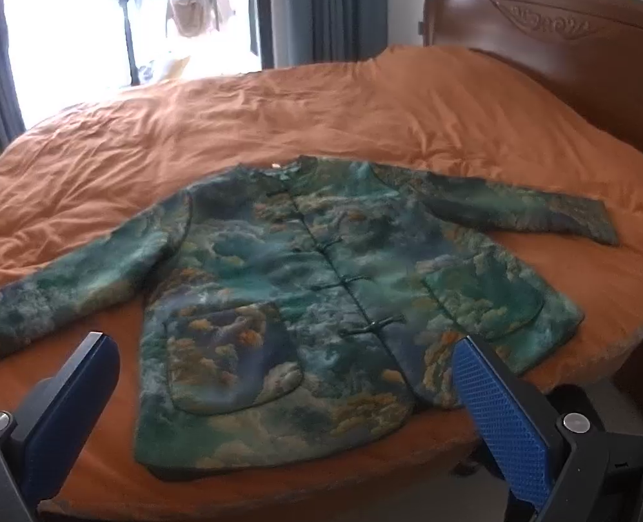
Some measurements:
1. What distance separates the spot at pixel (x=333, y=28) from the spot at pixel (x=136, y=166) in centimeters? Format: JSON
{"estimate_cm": 210.5}
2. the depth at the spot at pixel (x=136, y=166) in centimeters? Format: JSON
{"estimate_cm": 89.0}
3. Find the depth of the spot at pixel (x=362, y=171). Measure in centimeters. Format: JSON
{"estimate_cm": 79.9}
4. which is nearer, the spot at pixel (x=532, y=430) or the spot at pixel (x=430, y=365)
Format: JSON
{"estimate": "spot at pixel (x=532, y=430)"}
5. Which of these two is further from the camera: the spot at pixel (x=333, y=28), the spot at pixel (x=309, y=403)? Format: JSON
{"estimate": "spot at pixel (x=333, y=28)"}
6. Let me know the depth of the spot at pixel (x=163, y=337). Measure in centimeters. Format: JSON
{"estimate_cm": 43.7}
